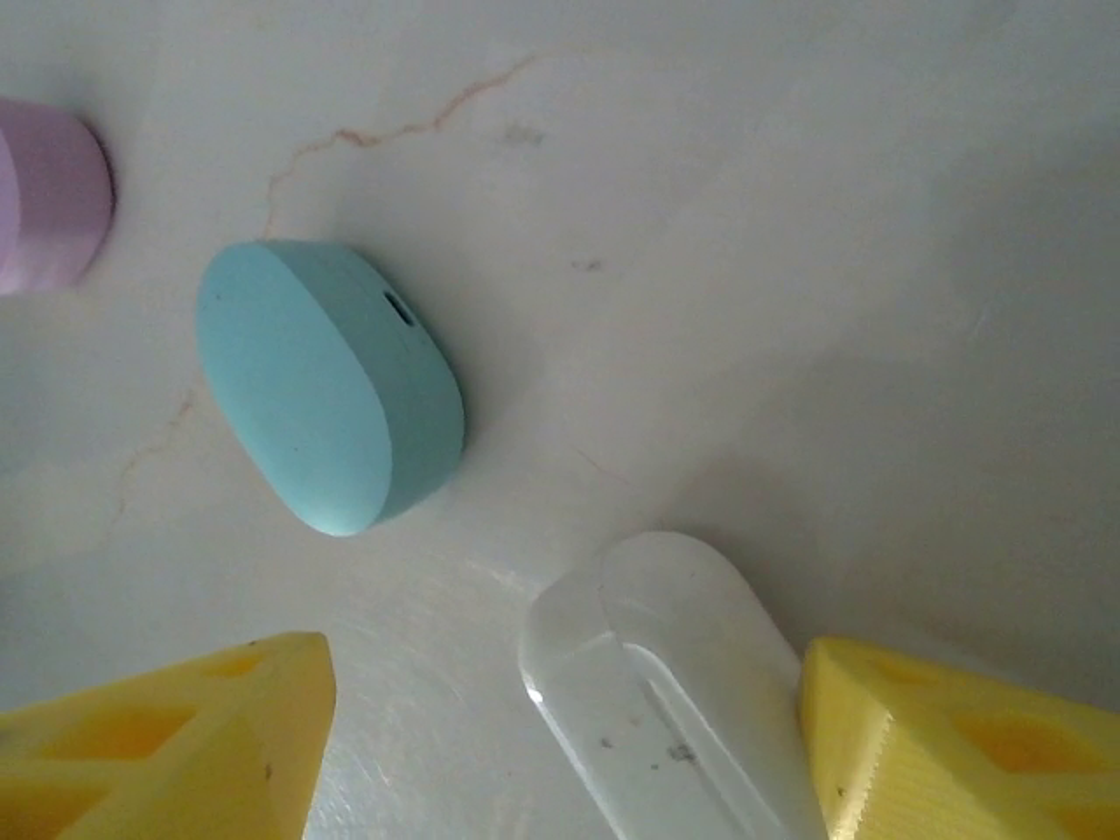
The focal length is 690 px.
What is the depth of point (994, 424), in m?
0.087
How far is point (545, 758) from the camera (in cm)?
14.4
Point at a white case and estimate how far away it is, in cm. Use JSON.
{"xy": [683, 700], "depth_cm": 9.3}
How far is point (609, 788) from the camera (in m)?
0.099
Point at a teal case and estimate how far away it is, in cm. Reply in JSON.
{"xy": [324, 385], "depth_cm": 11.6}
